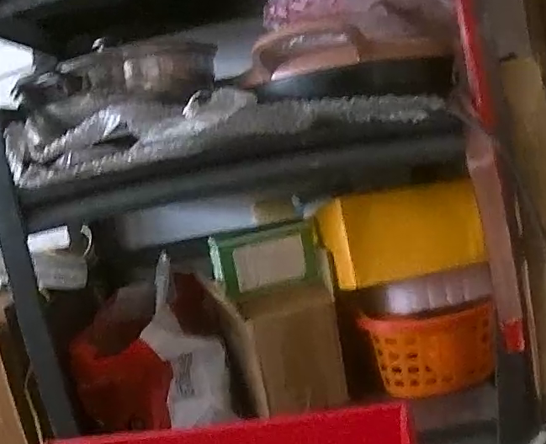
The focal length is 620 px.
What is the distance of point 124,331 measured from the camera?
811 mm

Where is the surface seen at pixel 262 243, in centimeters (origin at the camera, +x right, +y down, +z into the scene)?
(-1.3, 2.8, 83.4)

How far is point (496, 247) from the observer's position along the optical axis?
658 millimetres

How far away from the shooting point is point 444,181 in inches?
30.30

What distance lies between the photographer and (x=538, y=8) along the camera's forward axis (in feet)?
3.24

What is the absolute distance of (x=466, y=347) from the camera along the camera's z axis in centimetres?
80.8

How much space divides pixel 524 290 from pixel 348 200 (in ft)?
0.76

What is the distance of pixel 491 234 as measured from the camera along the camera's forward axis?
2.155ft

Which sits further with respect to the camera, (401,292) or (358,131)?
(401,292)

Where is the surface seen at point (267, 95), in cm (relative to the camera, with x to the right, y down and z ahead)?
(-0.6, -13.9, 68.4)

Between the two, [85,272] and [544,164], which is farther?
[85,272]

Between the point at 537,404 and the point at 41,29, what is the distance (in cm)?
80.3

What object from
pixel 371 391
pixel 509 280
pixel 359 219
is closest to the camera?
pixel 509 280

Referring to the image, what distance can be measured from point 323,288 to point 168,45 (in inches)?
14.60

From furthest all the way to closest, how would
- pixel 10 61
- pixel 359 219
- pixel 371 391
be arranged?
pixel 10 61
pixel 371 391
pixel 359 219

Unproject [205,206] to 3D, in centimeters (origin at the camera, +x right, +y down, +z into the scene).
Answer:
(-11.4, -2.7, 107.7)

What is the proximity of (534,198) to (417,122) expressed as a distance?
0.16m

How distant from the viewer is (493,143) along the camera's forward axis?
644 mm

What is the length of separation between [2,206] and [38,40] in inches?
10.82

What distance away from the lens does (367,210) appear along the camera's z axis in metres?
0.75

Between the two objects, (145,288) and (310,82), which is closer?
(310,82)

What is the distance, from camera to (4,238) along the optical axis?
0.68 meters

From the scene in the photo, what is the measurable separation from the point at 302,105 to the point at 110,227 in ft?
1.69
